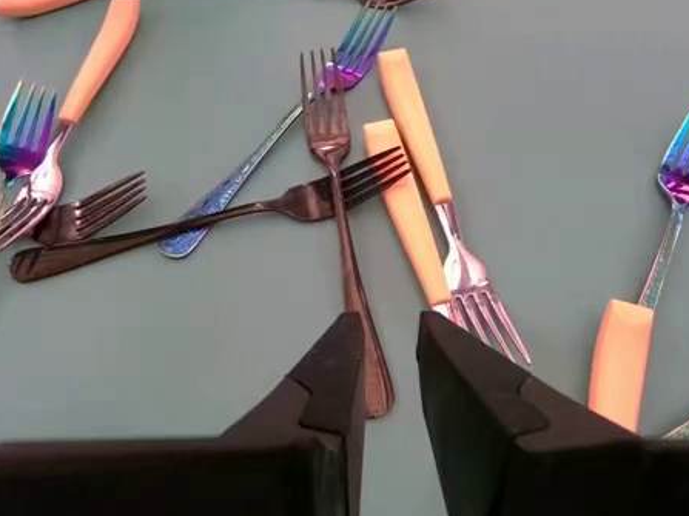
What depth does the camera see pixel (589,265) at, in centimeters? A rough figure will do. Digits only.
25

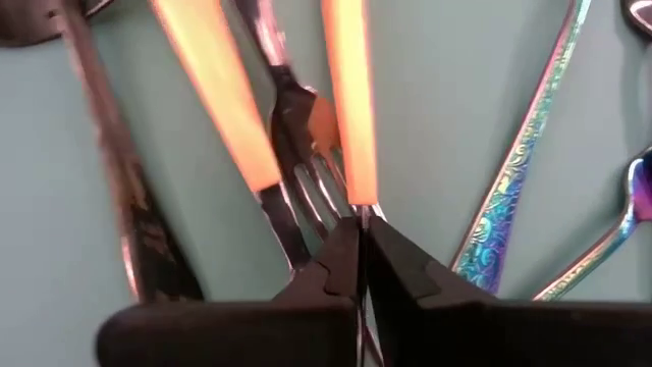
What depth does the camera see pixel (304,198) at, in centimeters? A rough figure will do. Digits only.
11

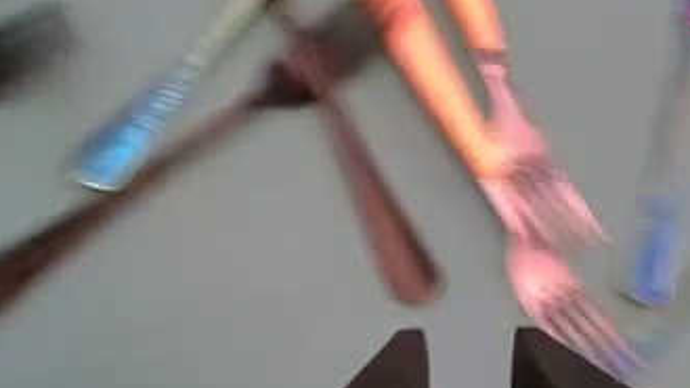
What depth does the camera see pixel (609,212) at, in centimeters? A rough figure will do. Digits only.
28

